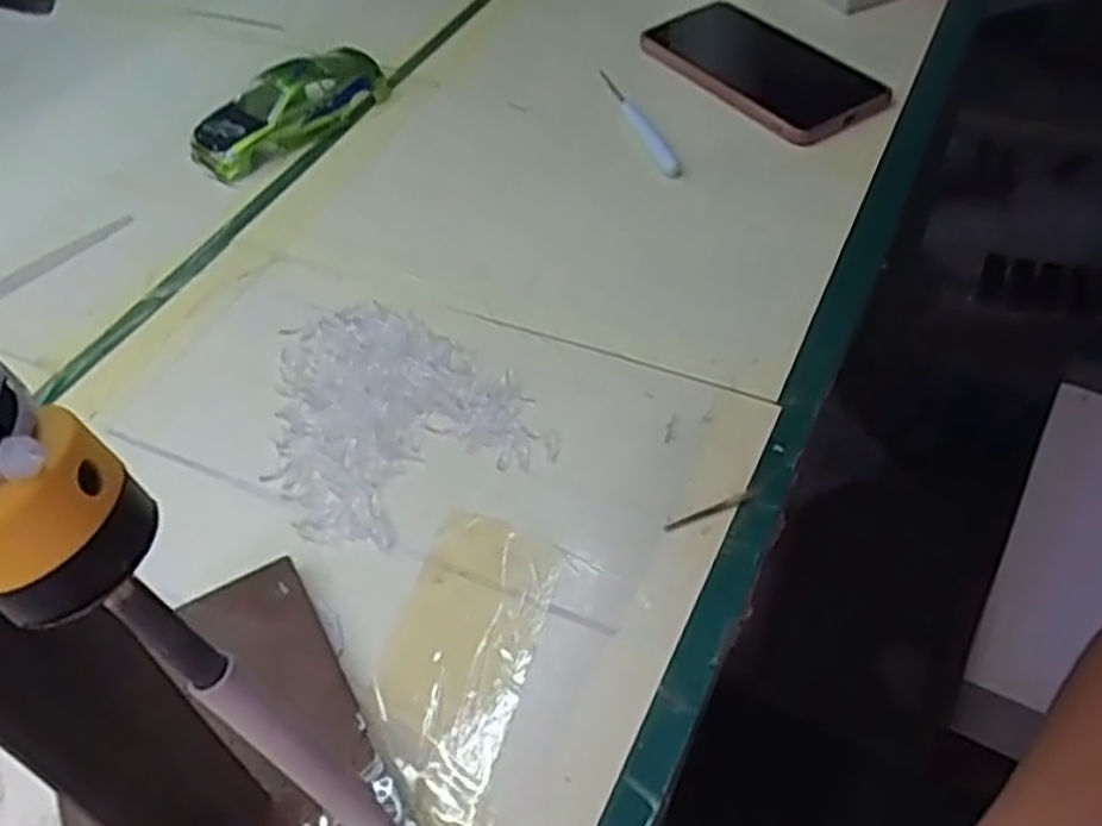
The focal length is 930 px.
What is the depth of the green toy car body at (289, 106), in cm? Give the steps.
Edge pixels: (192, 159), (376, 62)
Real size parallel to the image plane ≈ 13.2 cm
Size in pixels = √((376 − 192)² + (159 − 62)²) = 208 px
Depth = focal length × real size ÷ size in pixels = 930 × 13.2 ÷ 208 = 59.0 cm
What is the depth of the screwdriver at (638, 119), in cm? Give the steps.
Edge pixels: (600, 69), (674, 179)
Real size parallel to the image plane ≈ 8.3 cm
Size in pixels = √((674 − 600)² + (179 − 69)²) = 133 px
Depth = focal length × real size ÷ size in pixels = 930 × 8.3 ÷ 133 = 58.0 cm
